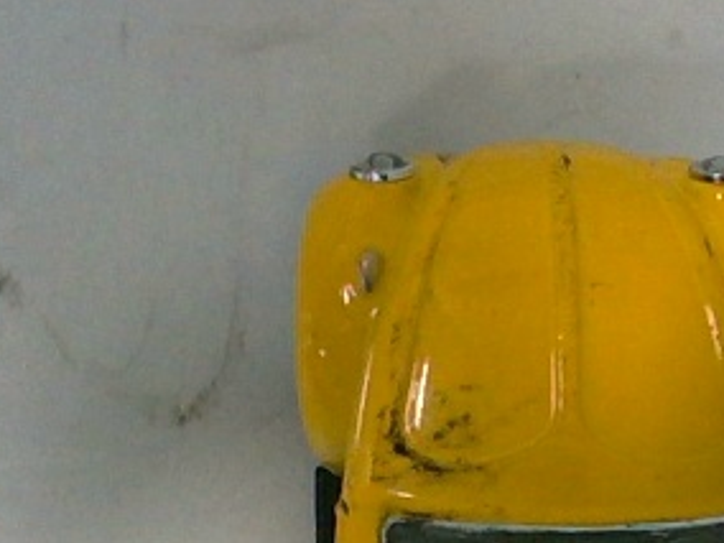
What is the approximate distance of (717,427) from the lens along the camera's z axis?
81 millimetres

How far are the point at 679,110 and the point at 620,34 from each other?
1.1 cm

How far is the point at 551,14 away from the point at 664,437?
54 millimetres

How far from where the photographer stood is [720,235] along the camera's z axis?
0.088 meters

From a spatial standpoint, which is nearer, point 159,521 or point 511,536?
point 511,536

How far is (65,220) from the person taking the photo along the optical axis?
0.105 m

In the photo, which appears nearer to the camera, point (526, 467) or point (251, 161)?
point (526, 467)

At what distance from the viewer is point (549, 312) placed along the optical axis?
82 millimetres

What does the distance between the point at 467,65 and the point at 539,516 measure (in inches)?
2.10

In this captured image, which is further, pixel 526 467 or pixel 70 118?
pixel 70 118

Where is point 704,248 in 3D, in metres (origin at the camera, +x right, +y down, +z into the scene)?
(0.029, -0.002, 0.086)

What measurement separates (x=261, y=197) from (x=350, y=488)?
1.46 inches

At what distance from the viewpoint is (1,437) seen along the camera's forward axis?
10.2 centimetres

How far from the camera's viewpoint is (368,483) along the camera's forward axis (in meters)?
0.081

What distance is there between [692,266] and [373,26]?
46 mm

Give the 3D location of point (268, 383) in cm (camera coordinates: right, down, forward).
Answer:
(-1.0, 1.2, 10.5)

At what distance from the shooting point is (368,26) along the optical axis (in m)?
0.112

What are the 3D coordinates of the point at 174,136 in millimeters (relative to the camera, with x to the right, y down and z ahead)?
(-19, -14, 107)

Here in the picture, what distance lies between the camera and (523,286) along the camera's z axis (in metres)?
0.082

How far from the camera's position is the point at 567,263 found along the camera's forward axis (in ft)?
0.272

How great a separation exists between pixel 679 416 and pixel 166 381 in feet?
0.168
